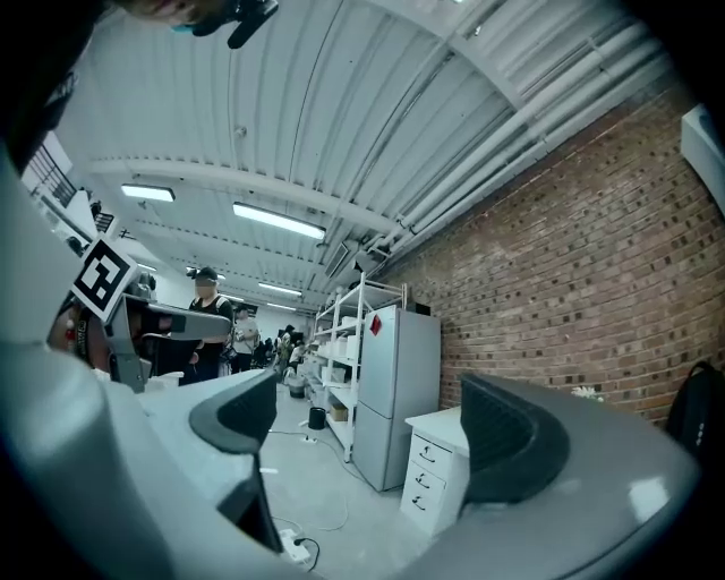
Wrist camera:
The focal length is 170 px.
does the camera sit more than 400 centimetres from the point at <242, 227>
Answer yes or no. no
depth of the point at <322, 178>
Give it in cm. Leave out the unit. 180
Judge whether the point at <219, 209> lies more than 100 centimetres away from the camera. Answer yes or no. yes
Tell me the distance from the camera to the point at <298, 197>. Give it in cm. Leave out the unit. 187
